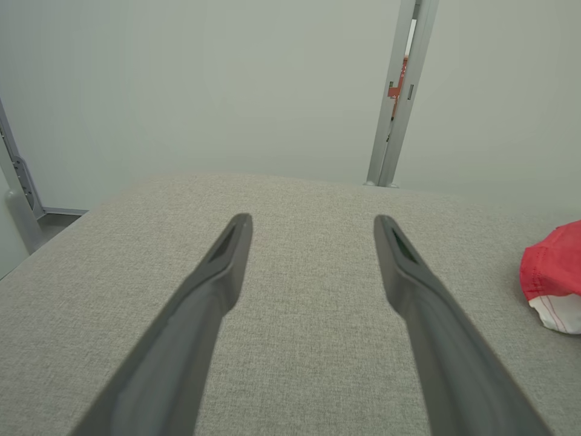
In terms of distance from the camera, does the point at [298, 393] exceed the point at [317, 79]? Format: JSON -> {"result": false}
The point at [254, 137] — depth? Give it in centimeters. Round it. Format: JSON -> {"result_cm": 77}
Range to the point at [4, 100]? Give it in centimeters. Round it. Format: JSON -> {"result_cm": 75}
